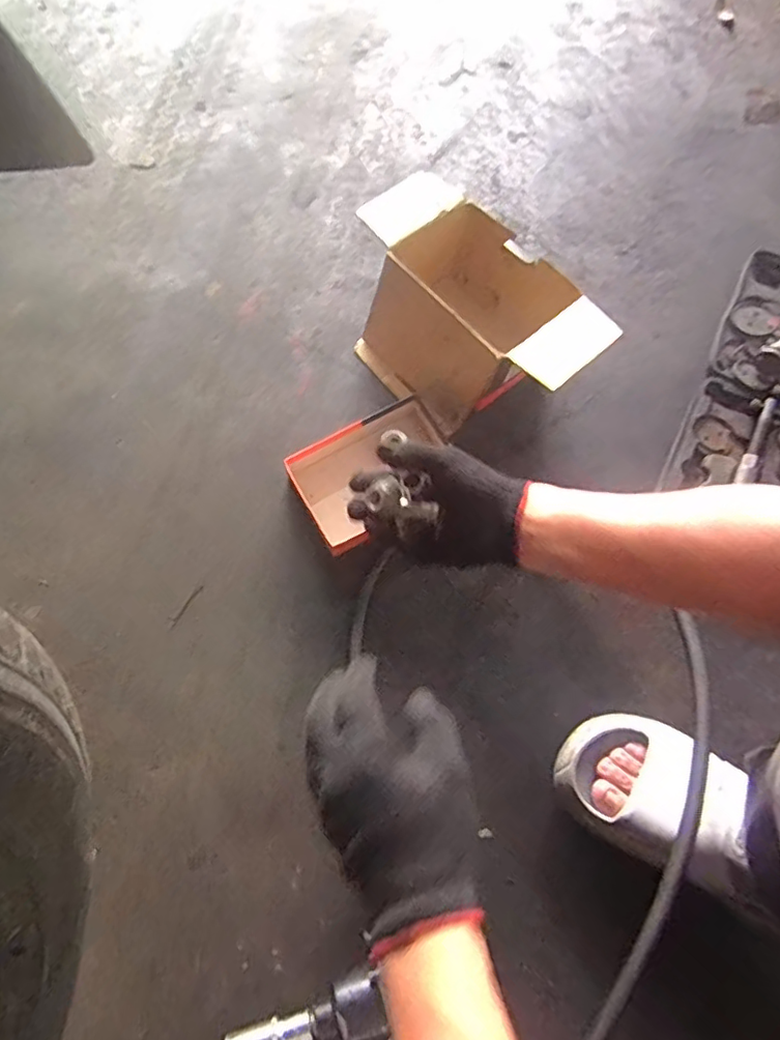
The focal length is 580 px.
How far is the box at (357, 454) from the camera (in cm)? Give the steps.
Endpoints: (306, 510), (440, 433)
True span ≈ 18.2 cm
Span in the image = √((440 - 306)² + (510 - 433)²) = 155 px
Depth = focal length × true span / span in the image = 580 × 18.2 / 155 = 68.1 cm
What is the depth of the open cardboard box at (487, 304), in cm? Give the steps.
Endpoints: (359, 207), (568, 381)
True span ≈ 32.8 cm
Span in the image = √((568 - 359)² + (381 - 207)²) = 272 px
Depth = focal length × true span / span in the image = 580 × 32.8 / 272 = 69.9 cm
